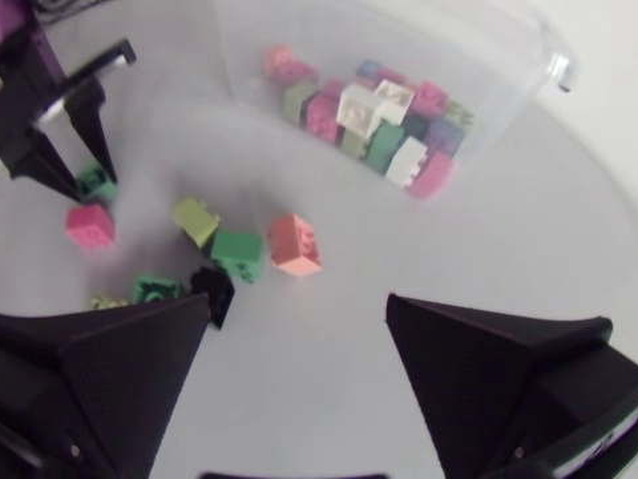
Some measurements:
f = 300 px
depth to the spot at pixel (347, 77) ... 19.6 cm.
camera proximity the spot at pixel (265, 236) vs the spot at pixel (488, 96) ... The spot at pixel (488, 96).
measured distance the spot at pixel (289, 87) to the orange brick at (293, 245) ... 14.3 cm.
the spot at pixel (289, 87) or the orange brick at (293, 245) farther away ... The spot at pixel (289, 87).
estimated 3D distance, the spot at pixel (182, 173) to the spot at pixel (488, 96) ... 24.0 cm.
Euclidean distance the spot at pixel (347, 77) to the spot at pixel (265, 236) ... 13.3 cm.
